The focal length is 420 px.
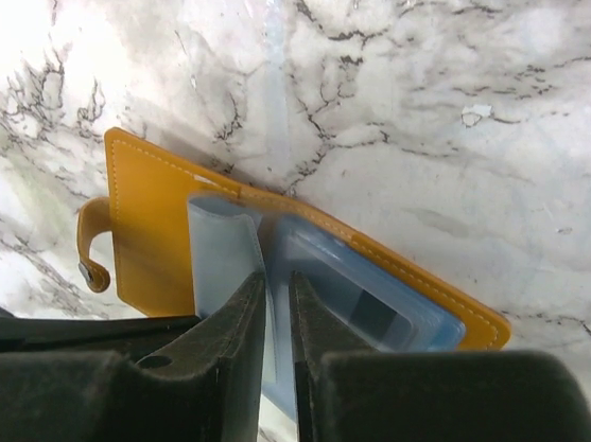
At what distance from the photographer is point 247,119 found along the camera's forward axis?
0.486ft

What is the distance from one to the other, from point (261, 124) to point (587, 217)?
3.96 inches

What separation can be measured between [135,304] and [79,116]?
98 millimetres

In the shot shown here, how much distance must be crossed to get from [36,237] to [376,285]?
25.6 cm

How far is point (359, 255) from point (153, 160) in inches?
3.38

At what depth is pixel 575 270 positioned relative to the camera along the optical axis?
11.1cm

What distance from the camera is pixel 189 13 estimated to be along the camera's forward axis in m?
0.142

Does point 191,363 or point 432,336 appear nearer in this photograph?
point 191,363

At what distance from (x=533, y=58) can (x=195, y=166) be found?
109mm

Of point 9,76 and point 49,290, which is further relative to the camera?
point 49,290

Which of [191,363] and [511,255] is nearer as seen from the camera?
[191,363]

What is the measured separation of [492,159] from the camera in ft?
0.364

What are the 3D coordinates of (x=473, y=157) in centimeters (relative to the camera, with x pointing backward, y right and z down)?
(-11.3, 4.8, -1.7)

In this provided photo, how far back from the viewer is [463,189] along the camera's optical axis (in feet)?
0.388

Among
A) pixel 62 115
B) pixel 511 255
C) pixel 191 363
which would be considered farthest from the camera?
pixel 62 115

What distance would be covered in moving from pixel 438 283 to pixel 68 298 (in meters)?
0.274

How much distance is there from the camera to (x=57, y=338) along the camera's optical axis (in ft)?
0.457

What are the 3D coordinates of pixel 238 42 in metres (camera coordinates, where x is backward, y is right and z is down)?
(-0.137, -0.019, -0.059)

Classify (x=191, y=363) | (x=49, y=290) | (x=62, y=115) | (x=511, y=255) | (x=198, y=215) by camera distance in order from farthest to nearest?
(x=49, y=290), (x=62, y=115), (x=198, y=215), (x=511, y=255), (x=191, y=363)

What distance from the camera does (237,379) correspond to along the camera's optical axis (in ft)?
0.257

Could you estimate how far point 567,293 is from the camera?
4.52 inches

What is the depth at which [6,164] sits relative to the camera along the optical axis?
10.38 inches

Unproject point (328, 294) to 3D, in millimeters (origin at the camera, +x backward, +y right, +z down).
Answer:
(-142, 11, 25)
